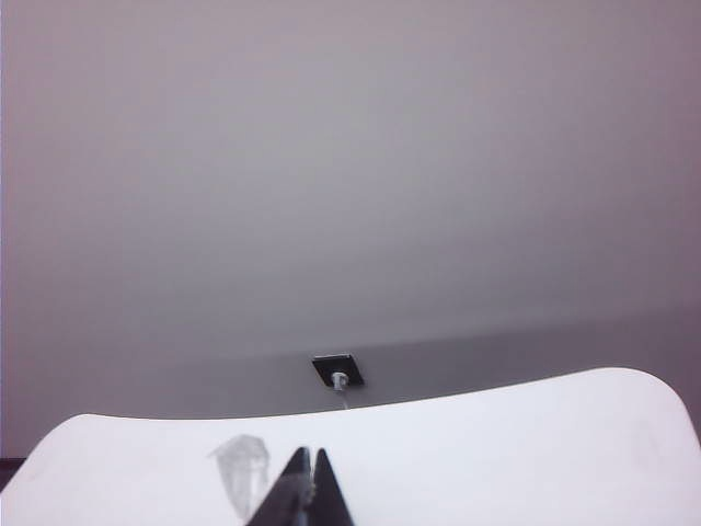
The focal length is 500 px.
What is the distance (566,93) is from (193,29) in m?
0.481

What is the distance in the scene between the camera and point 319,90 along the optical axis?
0.671 meters

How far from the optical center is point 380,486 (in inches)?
16.91

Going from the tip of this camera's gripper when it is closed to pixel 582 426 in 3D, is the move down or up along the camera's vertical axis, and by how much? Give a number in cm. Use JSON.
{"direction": "down", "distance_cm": 9.8}

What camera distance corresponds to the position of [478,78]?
0.620 meters

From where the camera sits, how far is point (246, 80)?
2.239 ft

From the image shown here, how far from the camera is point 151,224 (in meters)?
0.879

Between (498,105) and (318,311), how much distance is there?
0.488 meters

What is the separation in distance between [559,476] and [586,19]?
0.477 meters

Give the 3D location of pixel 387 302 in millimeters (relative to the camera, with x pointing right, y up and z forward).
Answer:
(54, -74, 882)

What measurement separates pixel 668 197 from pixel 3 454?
198.2 centimetres

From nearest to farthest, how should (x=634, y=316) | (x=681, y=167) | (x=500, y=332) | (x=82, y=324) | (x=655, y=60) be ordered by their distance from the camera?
(x=655, y=60)
(x=681, y=167)
(x=634, y=316)
(x=500, y=332)
(x=82, y=324)

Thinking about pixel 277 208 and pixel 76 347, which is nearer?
pixel 277 208

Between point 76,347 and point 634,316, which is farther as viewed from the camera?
point 76,347

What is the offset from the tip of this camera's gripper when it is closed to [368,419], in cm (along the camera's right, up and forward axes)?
(2.1, -11.8, 39.5)

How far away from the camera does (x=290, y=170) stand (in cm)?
75.6

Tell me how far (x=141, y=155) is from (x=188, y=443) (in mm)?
467

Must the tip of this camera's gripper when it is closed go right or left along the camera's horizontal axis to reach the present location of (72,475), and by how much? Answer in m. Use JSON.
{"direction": "left", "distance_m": 0.318}

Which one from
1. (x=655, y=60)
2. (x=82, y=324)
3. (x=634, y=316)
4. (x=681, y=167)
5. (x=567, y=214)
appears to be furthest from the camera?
(x=82, y=324)

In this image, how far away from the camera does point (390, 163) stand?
716 mm

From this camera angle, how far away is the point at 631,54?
0.568 m

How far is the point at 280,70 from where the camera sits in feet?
2.183

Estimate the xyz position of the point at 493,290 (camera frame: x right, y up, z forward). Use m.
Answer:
(0.224, -0.048, 0.816)

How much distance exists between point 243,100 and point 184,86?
0.284 feet

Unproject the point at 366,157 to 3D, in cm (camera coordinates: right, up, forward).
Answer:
(1.4, 15.0, 71.7)

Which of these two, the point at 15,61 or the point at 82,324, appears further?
the point at 82,324

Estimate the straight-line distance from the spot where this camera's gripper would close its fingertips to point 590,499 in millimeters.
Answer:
349
